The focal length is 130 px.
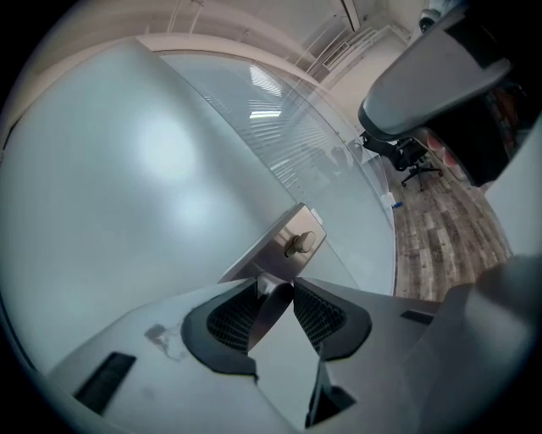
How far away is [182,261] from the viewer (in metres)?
0.213

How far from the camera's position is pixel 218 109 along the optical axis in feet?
1.187

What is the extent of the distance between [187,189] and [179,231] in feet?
0.319

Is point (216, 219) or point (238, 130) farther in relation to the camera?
point (238, 130)

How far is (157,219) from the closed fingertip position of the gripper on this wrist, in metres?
0.264

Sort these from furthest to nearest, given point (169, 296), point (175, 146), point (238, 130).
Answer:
point (238, 130)
point (175, 146)
point (169, 296)

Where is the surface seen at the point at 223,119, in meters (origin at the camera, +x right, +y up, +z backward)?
(-0.171, 0.331, -0.363)

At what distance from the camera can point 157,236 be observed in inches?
7.82

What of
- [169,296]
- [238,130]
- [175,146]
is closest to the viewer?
[169,296]

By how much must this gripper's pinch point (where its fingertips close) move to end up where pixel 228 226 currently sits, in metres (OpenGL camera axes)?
(-0.113, 0.029, -0.175)

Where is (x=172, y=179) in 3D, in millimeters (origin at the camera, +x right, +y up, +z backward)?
(-230, 84, -240)

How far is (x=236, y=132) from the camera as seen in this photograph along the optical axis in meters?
0.379

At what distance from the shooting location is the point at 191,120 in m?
0.296

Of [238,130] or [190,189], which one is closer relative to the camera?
[190,189]

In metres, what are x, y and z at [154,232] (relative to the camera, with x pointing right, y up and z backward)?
(-0.234, -0.033, -0.197)

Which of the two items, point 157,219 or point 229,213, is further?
point 229,213

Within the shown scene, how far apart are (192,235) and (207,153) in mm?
217

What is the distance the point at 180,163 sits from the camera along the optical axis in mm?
259

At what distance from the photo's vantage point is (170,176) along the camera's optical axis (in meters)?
0.239

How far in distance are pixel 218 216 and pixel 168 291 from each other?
0.188m

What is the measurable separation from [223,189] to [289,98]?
887 millimetres

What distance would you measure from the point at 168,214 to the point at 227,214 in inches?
5.05

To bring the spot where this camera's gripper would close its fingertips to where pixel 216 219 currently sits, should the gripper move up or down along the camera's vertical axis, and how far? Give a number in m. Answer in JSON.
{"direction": "up", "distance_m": 0.047}

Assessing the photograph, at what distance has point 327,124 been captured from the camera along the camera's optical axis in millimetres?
911

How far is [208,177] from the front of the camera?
0.950ft
